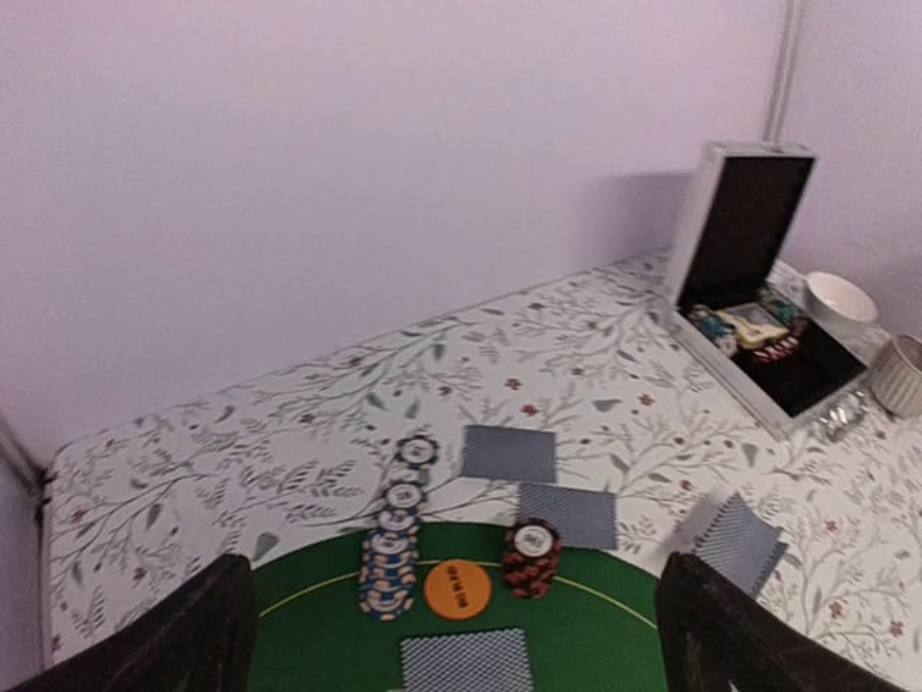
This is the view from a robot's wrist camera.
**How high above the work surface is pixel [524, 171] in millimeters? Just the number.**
167

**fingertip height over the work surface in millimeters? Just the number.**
254

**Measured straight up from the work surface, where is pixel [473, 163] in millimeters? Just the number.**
185

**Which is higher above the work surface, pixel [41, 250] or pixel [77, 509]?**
pixel [41, 250]

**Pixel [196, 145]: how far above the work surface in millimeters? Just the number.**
259

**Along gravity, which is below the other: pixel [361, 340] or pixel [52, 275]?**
pixel [361, 340]

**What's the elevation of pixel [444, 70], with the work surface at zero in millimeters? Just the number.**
289

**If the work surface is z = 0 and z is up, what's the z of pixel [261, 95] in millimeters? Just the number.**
290

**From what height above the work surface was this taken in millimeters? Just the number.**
353

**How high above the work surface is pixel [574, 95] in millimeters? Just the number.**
253

